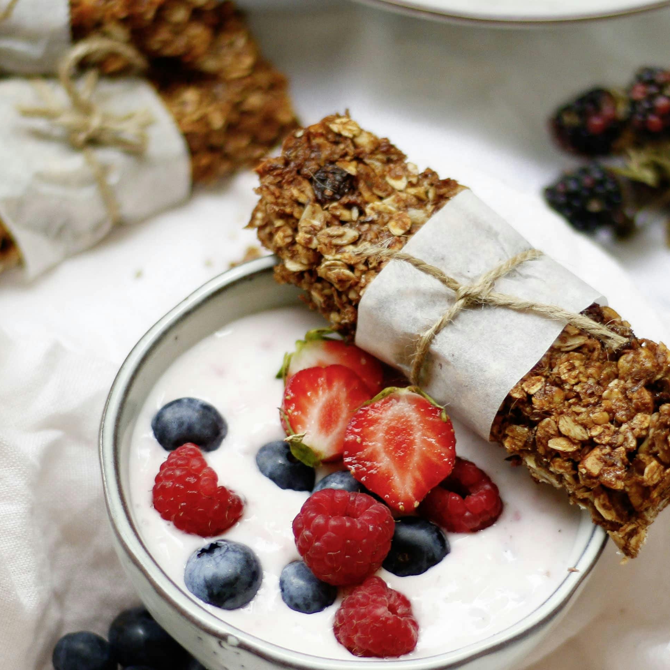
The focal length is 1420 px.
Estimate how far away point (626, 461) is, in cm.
27.4
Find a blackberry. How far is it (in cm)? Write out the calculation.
Position in the image: (590, 200)
Opposite edges: (553, 183), (631, 220)
Size in pixels = sqrt((631 - 553)^2 + (220 - 183)^2) = 86 px
Physical size: about 2.3 cm
Depth = focal length * physical size / size in pixels = 1420 * 2.3 / 86 = 38.0 cm
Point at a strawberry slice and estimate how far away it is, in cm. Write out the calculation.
Position in the image: (400, 446)
Opposite edges: (400, 389), (400, 512)
Size in pixels = 512 - 389 = 123 px
Physical size: about 2.5 cm
Depth = focal length * physical size / size in pixels = 1420 * 2.5 / 123 = 28.9 cm
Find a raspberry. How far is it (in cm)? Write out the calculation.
Position in the image: (343, 535)
Opposite edges: (293, 525), (390, 546)
Size in pixels = sqrt((390 - 293)^2 + (546 - 525)^2) = 99 px
Physical size: about 1.9 cm
Depth = focal length * physical size / size in pixels = 1420 * 1.9 / 99 = 27.3 cm
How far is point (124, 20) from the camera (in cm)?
36.9
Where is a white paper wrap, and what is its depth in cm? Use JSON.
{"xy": [60, 170], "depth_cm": 36.6}
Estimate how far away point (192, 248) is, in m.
0.383
